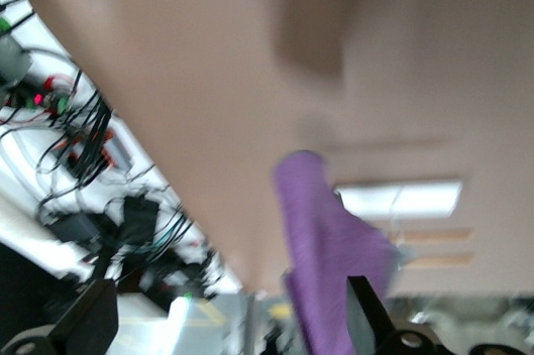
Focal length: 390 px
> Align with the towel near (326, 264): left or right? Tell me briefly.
Confirmed: right.
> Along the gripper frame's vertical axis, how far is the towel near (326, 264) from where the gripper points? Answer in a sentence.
Move the gripper 5.3 cm down.
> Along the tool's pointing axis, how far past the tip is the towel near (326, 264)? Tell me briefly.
Something like 13.2 cm.
